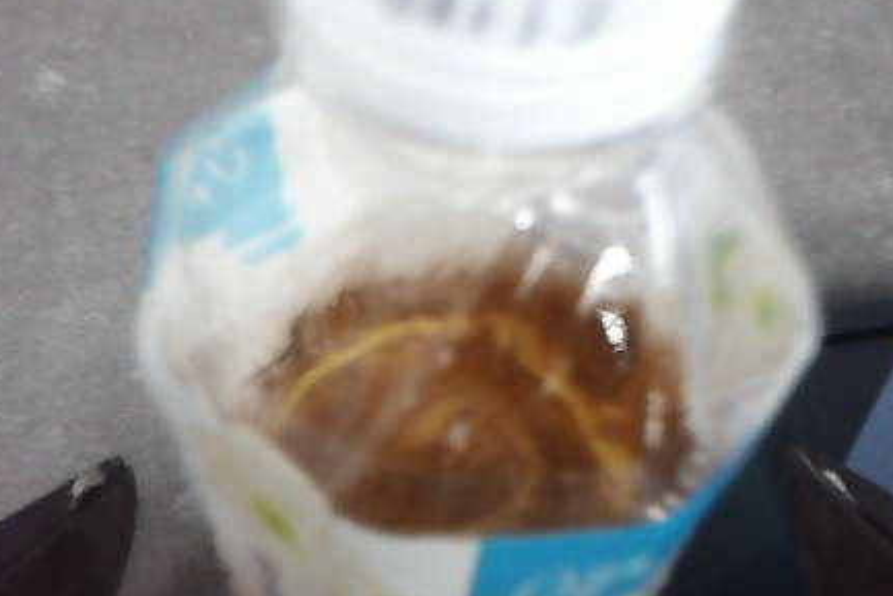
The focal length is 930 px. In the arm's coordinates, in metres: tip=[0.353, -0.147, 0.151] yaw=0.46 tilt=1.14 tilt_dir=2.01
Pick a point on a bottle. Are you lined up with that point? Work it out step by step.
Bottle: pixel (479, 380)
Going straight down, the gripper lands at: (468, 504)
Error right in the image ≈ 0.002 m
Error up in the image ≈ 0.021 m
Image right, in the arm's axes = (cos(yaw), sin(yaw)) = (cos(0.46), sin(0.46)) = (0.896, 0.444)
Image up, in the arm's axes = (-sin(yaw), cos(yaw)) = (-0.444, 0.896)
Move = error right × image right + error up × image up = 0.002 × (0.896, 0.444) + 0.021 × (-0.444, 0.896) = (-0.008, 0.020) m
Goal = tip + move = (0.353, -0.147) + (-0.008, 0.020) = (0.345, -0.127) m
Distance to move = √((-0.008)² + 0.020²) = 0.022 m
Lined up (within 0.02 m)? 0.022 ≥ 0.02, so no
